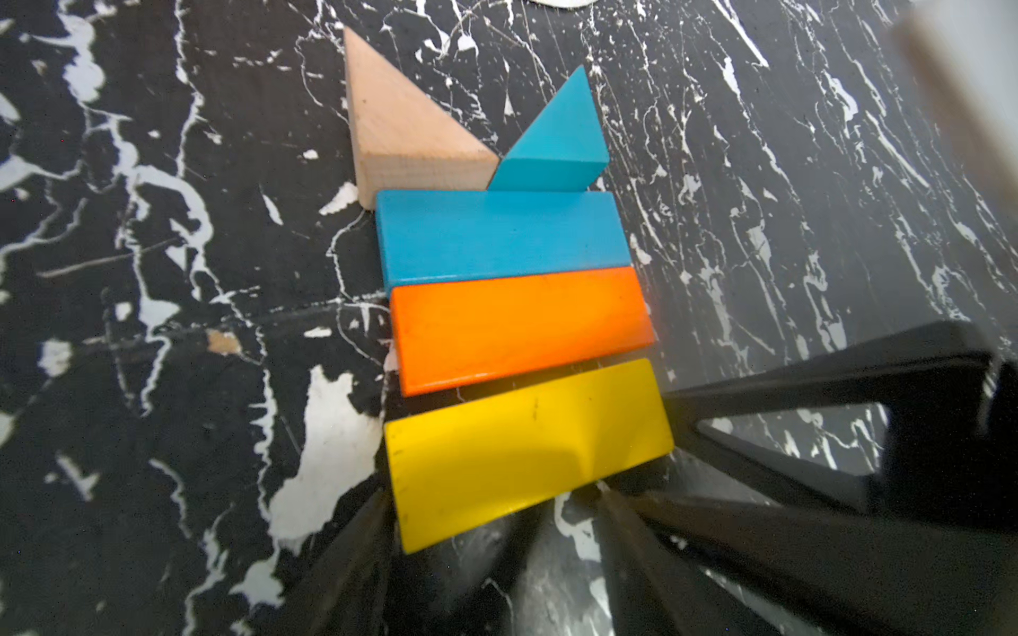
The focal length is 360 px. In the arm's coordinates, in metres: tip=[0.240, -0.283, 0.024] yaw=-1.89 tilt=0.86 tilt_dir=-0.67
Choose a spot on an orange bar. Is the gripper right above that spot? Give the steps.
Orange bar: at (475, 329)
Going straight down, the gripper lands at: (498, 510)
Gap right in the image ≈ -0.008 m
Gap up in the image ≈ 0.046 m
Image right, in the arm's axes = (cos(yaw), sin(yaw)) = (cos(-1.89), sin(-1.89)) = (-0.314, -0.949)
Image up, in the arm's axes = (-sin(yaw), cos(yaw)) = (0.949, -0.314)
Move = gap right * image right + gap up * image up = -0.008 * (-0.314, -0.949) + 0.046 * (0.949, -0.314) = (0.046, -0.007) m
Goal = tip + move = (0.240, -0.283) + (0.046, -0.007) = (0.286, -0.290) m
Length of the move = sqrt(0.046^2 + (-0.007)^2) = 0.047 m
Lined up (within 0.02 m)? 0.047 >= 0.02, so no
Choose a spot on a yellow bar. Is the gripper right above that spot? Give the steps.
Yellow bar: at (482, 458)
Going straight down, the gripper lands at: (498, 510)
Gap right in the image ≈ -0.010 m
Gap up in the image ≈ 0.014 m
Image right, in the arm's axes = (cos(yaw), sin(yaw)) = (cos(-1.89), sin(-1.89)) = (-0.314, -0.949)
Image up, in the arm's axes = (-sin(yaw), cos(yaw)) = (0.949, -0.314)
Move = gap right * image right + gap up * image up = -0.010 * (-0.314, -0.949) + 0.014 * (0.949, -0.314) = (0.016, 0.005) m
Goal = tip + move = (0.240, -0.283) + (0.016, 0.005) = (0.256, -0.278) m
Length of the move = sqrt(0.016^2 + 0.005^2) = 0.017 m
Lined up (within 0.02 m)? 0.017 < 0.02, so yes
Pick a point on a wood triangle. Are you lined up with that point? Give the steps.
Wood triangle: at (415, 151)
Going straight down, the gripper lands at: (498, 510)
Gap right in the image ≈ -0.030 m
Gap up in the image ≈ 0.089 m
Image right, in the arm's axes = (cos(yaw), sin(yaw)) = (cos(-1.89), sin(-1.89)) = (-0.314, -0.949)
Image up, in the arm's axes = (-sin(yaw), cos(yaw)) = (0.949, -0.314)
Move = gap right * image right + gap up * image up = -0.030 * (-0.314, -0.949) + 0.089 * (0.949, -0.314) = (0.094, 0.001) m
Goal = tip + move = (0.240, -0.283) + (0.094, 0.001) = (0.334, -0.282) m
Length of the move = sqrt(0.094^2 + 0.001^2) = 0.094 m
Lined up (within 0.02 m)? 0.094 >= 0.02, so no
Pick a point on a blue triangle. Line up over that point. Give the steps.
Blue triangle: at (556, 160)
Going straight down, the gripper lands at: (498, 510)
Gap right in the image ≈ 0.013 m
Gap up in the image ≈ 0.097 m
Image right, in the arm's axes = (cos(yaw), sin(yaw)) = (cos(-1.89), sin(-1.89)) = (-0.314, -0.949)
Image up, in the arm's axes = (-sin(yaw), cos(yaw)) = (0.949, -0.314)
Move = gap right * image right + gap up * image up = 0.013 * (-0.314, -0.949) + 0.097 * (0.949, -0.314) = (0.088, -0.043) m
Goal = tip + move = (0.240, -0.283) + (0.088, -0.043) = (0.328, -0.326) m
Length of the move = sqrt(0.088^2 + (-0.043)^2) = 0.098 m
Lined up to begin with (within 0.02 m)? 0.098 >= 0.02, so no
